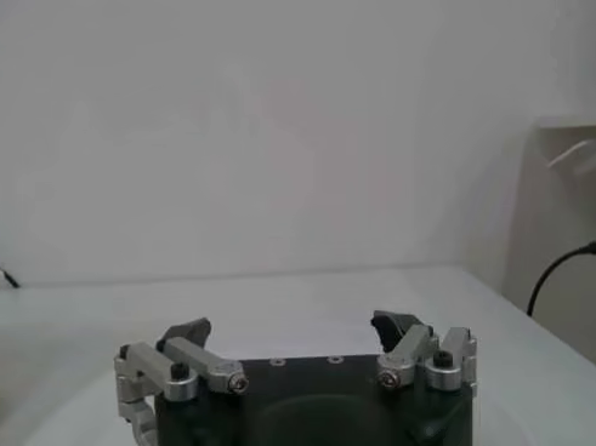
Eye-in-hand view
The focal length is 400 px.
the surface at (x=524, y=113) range from camera: 23.2 in.
the surface at (x=365, y=302) camera range: 20.2 in.
measured depth of the surface at (x=480, y=153): 23.7 in.
depth reading for the surface at (x=189, y=253): 24.9 in.
